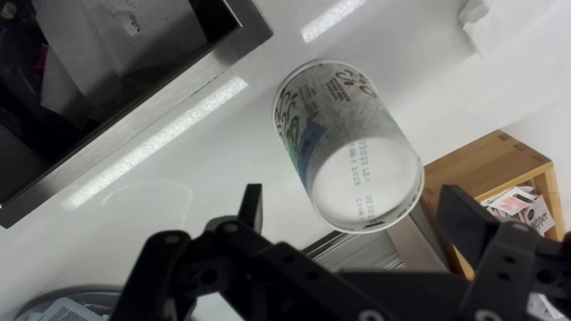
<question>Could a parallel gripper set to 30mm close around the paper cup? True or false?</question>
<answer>False.</answer>
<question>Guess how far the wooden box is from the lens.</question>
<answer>267mm.</answer>
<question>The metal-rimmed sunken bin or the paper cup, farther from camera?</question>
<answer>The metal-rimmed sunken bin.</answer>
